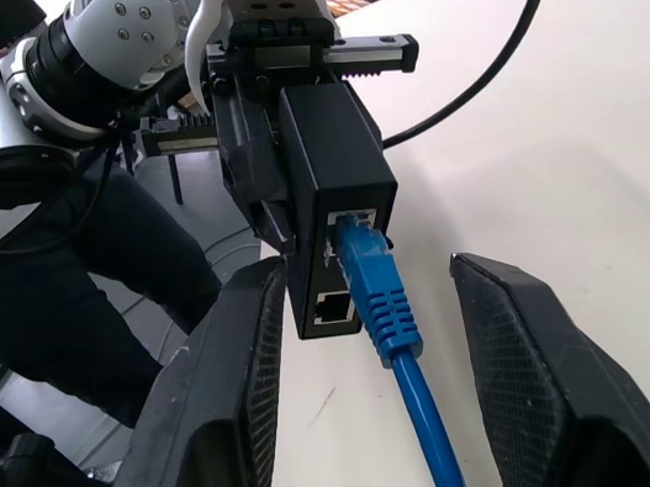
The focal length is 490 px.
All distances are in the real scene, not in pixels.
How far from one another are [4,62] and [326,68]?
0.203 meters

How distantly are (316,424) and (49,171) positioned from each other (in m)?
0.201

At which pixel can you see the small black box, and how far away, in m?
(329,190), 0.109 m

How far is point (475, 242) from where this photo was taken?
0.259 meters

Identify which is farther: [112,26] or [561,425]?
[112,26]

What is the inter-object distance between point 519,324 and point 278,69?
0.387ft

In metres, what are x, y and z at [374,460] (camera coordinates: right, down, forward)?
(0.020, 0.087, 0.198)

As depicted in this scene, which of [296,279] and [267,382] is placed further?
[296,279]

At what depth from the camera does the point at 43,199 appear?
28.5 cm

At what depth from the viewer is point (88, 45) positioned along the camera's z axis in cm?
22.5

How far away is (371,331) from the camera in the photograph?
0.102m

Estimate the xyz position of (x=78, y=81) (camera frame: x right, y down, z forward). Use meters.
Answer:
(-0.125, -0.082, 0.242)

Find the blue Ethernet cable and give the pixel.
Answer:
(382, 302)

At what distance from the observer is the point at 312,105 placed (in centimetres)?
12.8

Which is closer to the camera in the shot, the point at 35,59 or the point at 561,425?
the point at 561,425

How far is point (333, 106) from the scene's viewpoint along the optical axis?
12.9 cm

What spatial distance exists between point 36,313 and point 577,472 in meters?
0.683

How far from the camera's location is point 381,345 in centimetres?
9.8

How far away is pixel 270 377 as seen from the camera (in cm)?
7.2
